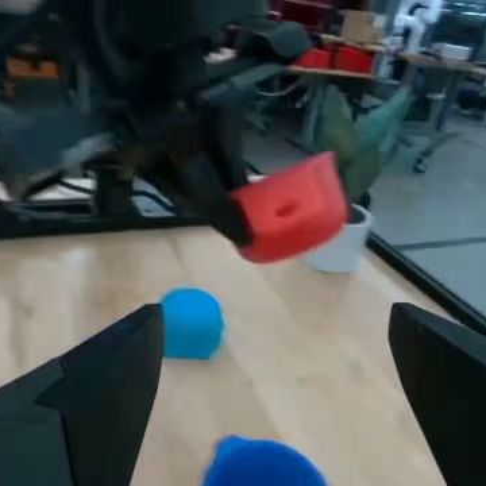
Would the plant seen at (353, 139) have to move rightward in the picture to reach its centre?

No.

If the camera were focused on the plant seen at (353, 139), would switching to the blue cup seen at (253, 461) mean focusing farther away?

No.

From the camera's viewpoint, on which side of the blue cup seen at (253, 461) is the plant seen at (353, 139) located: left or right?

Right.

If the two objects were actually the same size, which would look smaller in the image, the blue cup seen at (253, 461) or the plant seen at (353, 139)?

The plant.

